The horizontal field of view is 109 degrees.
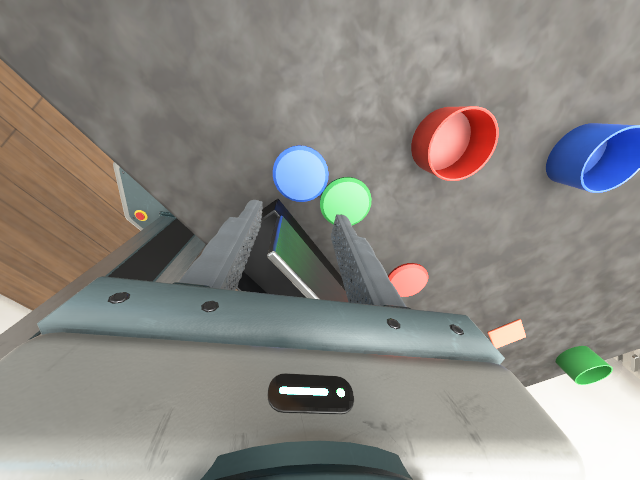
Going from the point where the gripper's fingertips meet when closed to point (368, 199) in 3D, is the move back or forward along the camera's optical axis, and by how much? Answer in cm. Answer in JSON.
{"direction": "forward", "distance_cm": 16.8}

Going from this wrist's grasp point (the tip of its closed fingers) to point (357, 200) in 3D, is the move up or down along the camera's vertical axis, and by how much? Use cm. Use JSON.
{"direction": "up", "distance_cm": 4.6}

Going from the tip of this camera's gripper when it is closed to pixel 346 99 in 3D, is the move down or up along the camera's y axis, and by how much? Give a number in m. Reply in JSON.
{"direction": "up", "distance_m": 0.173}

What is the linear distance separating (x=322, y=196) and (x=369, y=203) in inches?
3.10

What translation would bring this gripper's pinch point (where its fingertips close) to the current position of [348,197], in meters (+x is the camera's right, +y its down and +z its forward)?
(0.066, -0.051, 0.164)

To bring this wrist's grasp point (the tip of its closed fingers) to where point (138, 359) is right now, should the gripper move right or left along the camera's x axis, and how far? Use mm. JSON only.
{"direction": "left", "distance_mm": 20}

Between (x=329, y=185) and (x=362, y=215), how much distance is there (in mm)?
76

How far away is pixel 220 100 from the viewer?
305 millimetres

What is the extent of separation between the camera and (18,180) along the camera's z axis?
1089 millimetres

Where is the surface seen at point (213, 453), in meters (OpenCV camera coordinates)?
(-0.018, 0.036, 0.039)

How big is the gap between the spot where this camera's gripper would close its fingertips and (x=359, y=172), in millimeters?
197

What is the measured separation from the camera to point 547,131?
347mm

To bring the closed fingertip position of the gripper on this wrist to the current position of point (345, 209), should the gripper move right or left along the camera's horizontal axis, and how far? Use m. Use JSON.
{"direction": "right", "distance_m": 0.062}

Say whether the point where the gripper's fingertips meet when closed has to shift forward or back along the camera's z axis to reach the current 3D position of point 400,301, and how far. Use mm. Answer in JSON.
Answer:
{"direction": "back", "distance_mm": 100}

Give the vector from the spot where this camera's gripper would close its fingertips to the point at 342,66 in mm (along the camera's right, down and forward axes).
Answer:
(48, -204, 87)

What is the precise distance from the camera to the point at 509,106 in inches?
12.88

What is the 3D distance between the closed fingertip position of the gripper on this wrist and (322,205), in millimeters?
176

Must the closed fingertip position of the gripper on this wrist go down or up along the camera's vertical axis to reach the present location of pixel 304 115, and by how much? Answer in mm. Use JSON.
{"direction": "up", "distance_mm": 155}

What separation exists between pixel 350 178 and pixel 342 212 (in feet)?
0.186

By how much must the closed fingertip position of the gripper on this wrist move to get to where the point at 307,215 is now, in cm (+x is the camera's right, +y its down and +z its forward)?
(-0.2, -2.4, 18.7)
